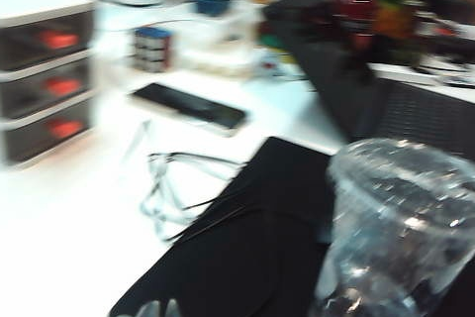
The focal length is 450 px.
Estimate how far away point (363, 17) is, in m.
0.82
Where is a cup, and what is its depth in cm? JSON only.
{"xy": [396, 250], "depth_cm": 23.9}
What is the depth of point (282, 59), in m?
0.79
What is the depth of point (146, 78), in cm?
70.7
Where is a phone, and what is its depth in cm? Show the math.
Location: (189, 106)
Edge pixels: (138, 88), (245, 124)
Span in pixels = √((245 - 138)² + (124 - 88)²) = 113 px
True span ≈ 16.4 cm
Distance from the camera = focal length × true span / span in pixels = 450 × 16.4 / 113 = 65.3 cm
